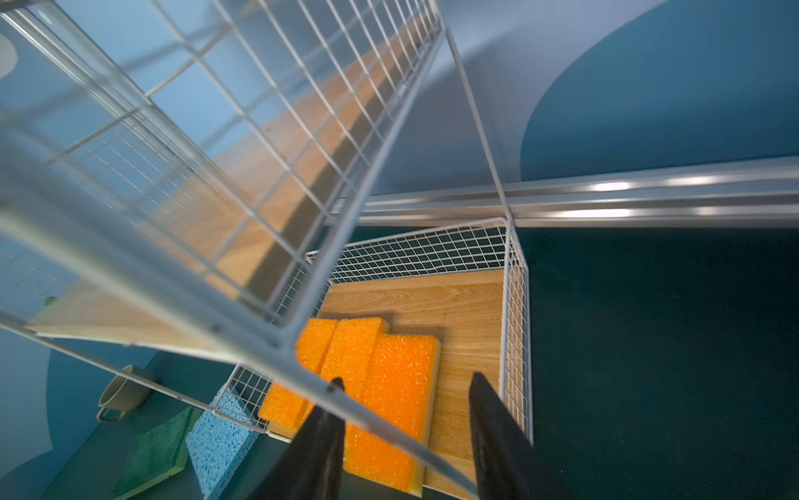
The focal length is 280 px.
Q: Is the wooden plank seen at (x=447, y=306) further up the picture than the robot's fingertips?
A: yes
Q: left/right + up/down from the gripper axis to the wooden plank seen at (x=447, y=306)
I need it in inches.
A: right: 2.1 inches / down: 5.0 inches
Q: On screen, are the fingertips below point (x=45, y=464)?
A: no
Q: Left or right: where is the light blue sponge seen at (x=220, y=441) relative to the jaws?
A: left
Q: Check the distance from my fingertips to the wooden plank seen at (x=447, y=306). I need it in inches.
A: 9.5 inches
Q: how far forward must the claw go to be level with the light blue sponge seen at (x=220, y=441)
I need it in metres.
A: 0.145 metres
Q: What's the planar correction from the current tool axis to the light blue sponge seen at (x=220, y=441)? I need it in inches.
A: left: 9.1 inches / down: 11.4 inches
